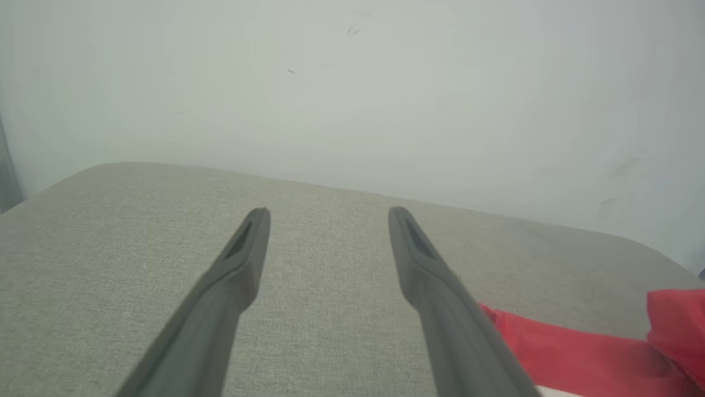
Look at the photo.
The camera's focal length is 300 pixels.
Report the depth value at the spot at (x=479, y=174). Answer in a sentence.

Judging by eye, the spot at (x=479, y=174) is 71.7 centimeters from the camera.

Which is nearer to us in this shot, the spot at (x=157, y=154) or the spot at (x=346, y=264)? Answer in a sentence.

Of the spot at (x=157, y=154) and the spot at (x=346, y=264), the shallower in depth is the spot at (x=346, y=264).

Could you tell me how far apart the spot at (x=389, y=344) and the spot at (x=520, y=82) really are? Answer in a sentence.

Taking depth into account, the spot at (x=389, y=344) and the spot at (x=520, y=82) are 61.1 centimeters apart.

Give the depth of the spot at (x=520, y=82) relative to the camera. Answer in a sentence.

The depth of the spot at (x=520, y=82) is 62.8 centimeters.

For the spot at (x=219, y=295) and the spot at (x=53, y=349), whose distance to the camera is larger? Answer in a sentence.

Of the spot at (x=219, y=295) and the spot at (x=53, y=349), the camera is farther from the spot at (x=53, y=349).

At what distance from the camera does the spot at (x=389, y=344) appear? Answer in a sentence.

The estimated depth of the spot at (x=389, y=344) from the camera is 25.5 centimeters.

